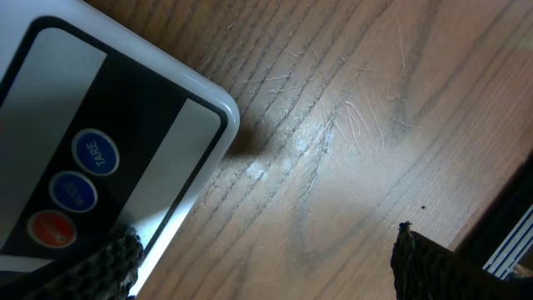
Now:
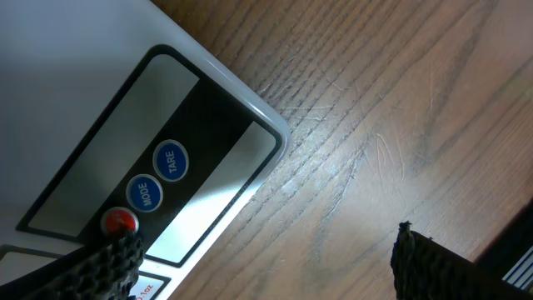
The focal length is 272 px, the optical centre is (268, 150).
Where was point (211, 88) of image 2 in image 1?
[125, 64]
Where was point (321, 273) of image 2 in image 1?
[308, 256]
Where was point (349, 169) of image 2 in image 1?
[320, 143]
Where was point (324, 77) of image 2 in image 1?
[273, 43]
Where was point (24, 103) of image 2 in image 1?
out of view
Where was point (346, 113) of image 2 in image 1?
[306, 82]
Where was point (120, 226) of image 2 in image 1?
[53, 231]
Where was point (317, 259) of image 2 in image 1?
[301, 242]
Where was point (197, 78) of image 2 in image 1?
[104, 54]
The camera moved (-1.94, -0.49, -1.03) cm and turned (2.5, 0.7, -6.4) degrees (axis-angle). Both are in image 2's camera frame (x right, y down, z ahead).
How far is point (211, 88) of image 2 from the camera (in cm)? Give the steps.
In image 1: (125, 64)
Lens distortion: small
Without the rotation = (125, 64) rotated by (-2.5, -0.7, 6.4) degrees = (133, 61)
Disparity in x = 133 - 211 = -78 px
Pixels from centre = 133 - 268 = -135 px
Depth = (focal length × move right - pixels from centre × move ahead) / disparity = (272 × (-1.94) - (-135) × (-1.03)) / (-78) = (-527.68 - 139.05) / (-78) = -666.73 / (-78) = 8.5 cm
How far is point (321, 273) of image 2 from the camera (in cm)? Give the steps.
In image 1: (308, 256)
Lens distortion: small
Without the rotation = (308, 256) rotated by (-2.5, -0.7, 6.4) degrees = (292, 273)
Disparity in x = 292 - 321 = -29 px
Pixels from centre = 292 - 268 = 24 px
Depth = (focal length × move right - pixels from centre × move ahead) / disparity = (272 × (-1.94) - 24 × (-1.03)) / (-29) = (-527.68 - (-24.72)) / (-29) = -502.96 / (-29) = 17.3 cm
